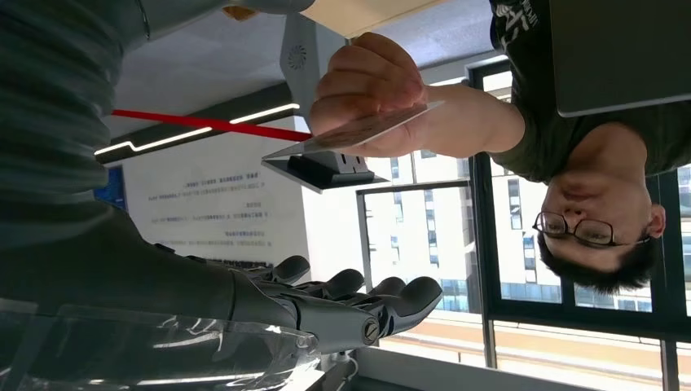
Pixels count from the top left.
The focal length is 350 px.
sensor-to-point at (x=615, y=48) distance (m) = 0.182
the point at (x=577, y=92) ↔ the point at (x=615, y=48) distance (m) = 0.027
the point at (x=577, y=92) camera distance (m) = 0.189
